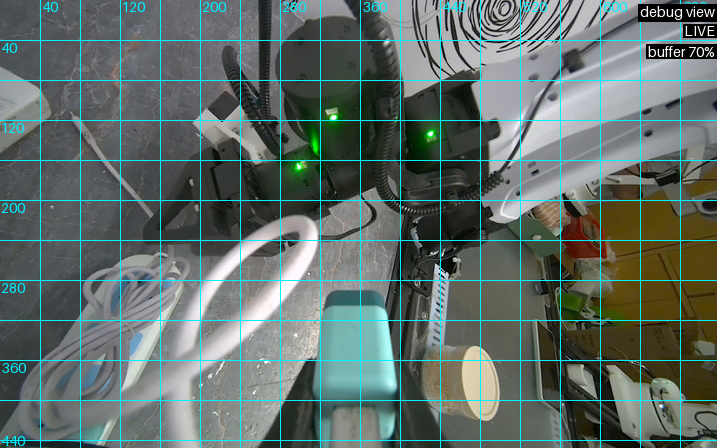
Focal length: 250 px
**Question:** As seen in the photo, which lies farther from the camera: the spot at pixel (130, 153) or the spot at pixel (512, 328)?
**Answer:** The spot at pixel (512, 328)

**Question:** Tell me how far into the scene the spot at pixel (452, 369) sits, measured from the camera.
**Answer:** About 32.5 centimeters

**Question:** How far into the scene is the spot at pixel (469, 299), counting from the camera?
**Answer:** About 49.3 centimeters

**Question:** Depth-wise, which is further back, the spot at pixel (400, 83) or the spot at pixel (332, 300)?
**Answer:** The spot at pixel (400, 83)

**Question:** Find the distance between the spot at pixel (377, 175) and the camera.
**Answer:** About 17.0 centimeters

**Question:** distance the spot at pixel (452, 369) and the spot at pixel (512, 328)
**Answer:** About 31.4 centimeters

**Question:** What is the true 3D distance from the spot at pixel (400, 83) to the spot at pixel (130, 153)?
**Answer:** About 28.5 centimeters

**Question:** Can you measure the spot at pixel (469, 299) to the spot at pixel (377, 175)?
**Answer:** About 41.9 centimeters

